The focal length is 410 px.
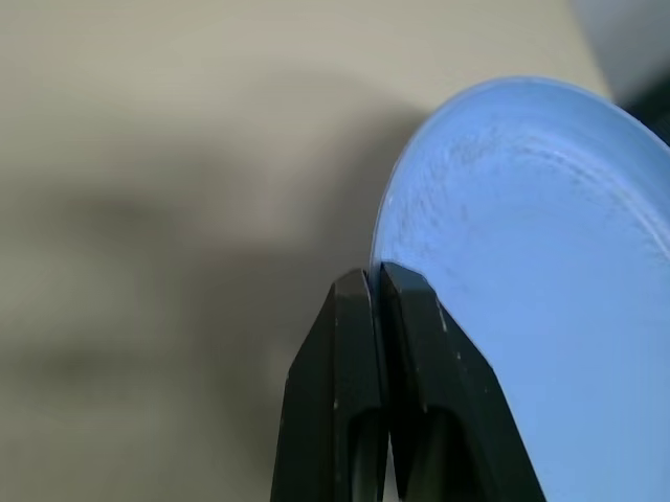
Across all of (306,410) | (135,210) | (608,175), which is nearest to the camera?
(306,410)

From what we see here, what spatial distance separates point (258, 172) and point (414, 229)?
0.195ft

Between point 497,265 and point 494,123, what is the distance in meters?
0.055

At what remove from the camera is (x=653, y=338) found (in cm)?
16.7

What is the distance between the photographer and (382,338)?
77 millimetres

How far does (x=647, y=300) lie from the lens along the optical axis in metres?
0.174

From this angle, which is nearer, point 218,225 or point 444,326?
point 444,326

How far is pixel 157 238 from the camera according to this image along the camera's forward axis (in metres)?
0.124

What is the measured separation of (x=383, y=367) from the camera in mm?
70

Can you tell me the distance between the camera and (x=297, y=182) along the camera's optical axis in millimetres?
153

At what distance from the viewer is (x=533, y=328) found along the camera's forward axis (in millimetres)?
136

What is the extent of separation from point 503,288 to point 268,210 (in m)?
0.083

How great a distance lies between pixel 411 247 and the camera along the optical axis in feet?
0.405

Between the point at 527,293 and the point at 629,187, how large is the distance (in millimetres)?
94

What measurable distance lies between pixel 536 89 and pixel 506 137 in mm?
24

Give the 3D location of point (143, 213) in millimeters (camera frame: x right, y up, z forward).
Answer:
(-57, 11, 125)

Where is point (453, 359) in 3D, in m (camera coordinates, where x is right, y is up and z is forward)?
(0.020, -0.017, 0.066)

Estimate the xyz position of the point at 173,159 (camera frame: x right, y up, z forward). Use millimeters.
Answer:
(-52, 30, 136)

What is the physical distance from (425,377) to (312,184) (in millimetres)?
105

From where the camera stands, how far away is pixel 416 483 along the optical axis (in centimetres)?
6.5

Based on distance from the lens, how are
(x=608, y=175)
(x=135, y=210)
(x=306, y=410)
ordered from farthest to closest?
(x=608, y=175), (x=135, y=210), (x=306, y=410)

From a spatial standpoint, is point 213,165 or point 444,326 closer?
point 444,326

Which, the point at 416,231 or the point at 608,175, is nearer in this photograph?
the point at 416,231
